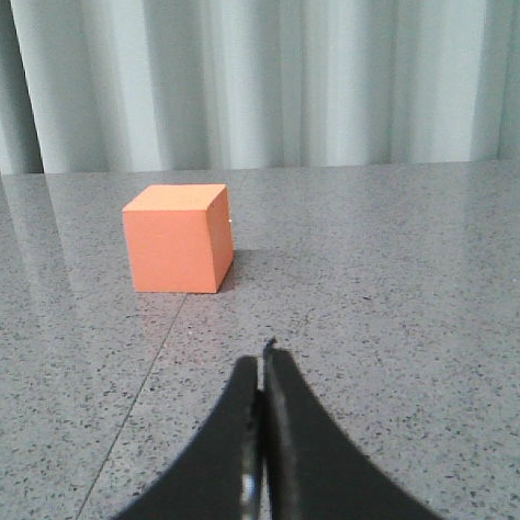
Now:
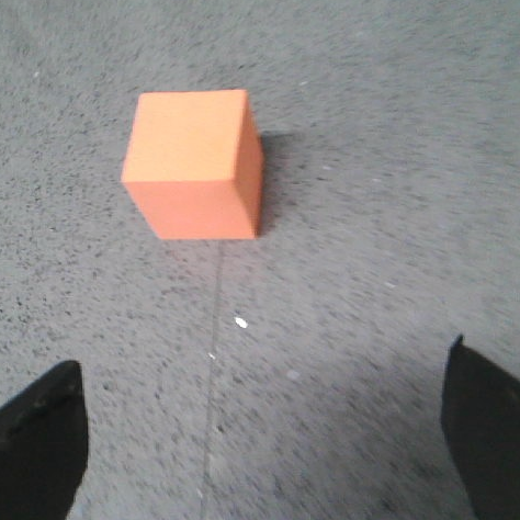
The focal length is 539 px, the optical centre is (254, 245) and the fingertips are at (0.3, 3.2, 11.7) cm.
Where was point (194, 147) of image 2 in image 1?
[182, 200]
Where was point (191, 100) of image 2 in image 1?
[184, 187]
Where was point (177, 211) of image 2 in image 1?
[157, 249]
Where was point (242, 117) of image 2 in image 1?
[222, 196]
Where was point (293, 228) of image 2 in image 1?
[249, 289]
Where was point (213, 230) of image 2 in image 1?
[182, 279]
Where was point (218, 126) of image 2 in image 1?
[203, 195]
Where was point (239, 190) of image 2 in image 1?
[210, 228]
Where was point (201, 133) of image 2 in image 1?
[189, 197]
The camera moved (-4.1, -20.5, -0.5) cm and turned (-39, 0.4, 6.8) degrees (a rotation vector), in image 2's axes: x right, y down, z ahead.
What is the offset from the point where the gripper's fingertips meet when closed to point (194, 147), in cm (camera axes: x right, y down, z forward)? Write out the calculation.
Same point in image 1: (182, 200)
Lens distortion: small
With the camera's turn undone = (182, 200) rotated by (39, -0.4, -6.8) degrees = (116, -255)
Disparity in y = -255 − 147 = -402 px
Pixels from centre = -255 − 245 = -500 px
Depth = (focal length × move down − pixels from centre × move ahead) / disparity = (539 × (-20.5) − (-500) × (-0.5)) / (-402) = (-11049.5 − 250) / (-402) = -11299.5 / (-402) = 28.1 cm
Right of the camera = (x − centre x) × depth / focal length = (194 − 254) × 28.1 / 539 = -3.1 cm
Down from the camera = (y − centre y) × depth / focal length = (147 − 245) × 28.1 / 539 = -5.1 cm
From the fingertips = (right, down, depth) − fingertips = (-3.1, -5.1, 28.1) − (0.3, 3.2, 11.7) = (-3.4, -8.3, 16.4) cm
Between the fingers? no
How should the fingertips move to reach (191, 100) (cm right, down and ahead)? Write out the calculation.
Same point in image 1: (184, 187)
Lens distortion: small
With the camera's turn undone = (184, 187) rotated by (39, -0.4, -6.8) degrees = (114, -280)
Disparity in y = -280 − 100 = -380 px
Pixels from centre = -280 − 245 = -525 px
Depth = (focal length × move down − pixels from centre × move ahead) / disparity = (539 × (-20.5) − (-525) × (-0.5)) / (-380) = (-11049.5 − 262.5) / (-380) = -11312 / (-380) = 29.8 cm
Right of the camera = (x − centre x) × depth / focal length = (191 − 254) × 29.8 / 539 = -3.5 cm
Down from the camera = (y − centre y) × depth / focal length = (100 − 245) × 29.8 / 539 = -8.0 cm
From the fingertips = (right, down, depth) − fingertips = (-3.5, -8.0, 29.8) − (0.3, 3.2, 11.7) = (-3.8, -11.2, 18.1) cm
Between the fingers? no
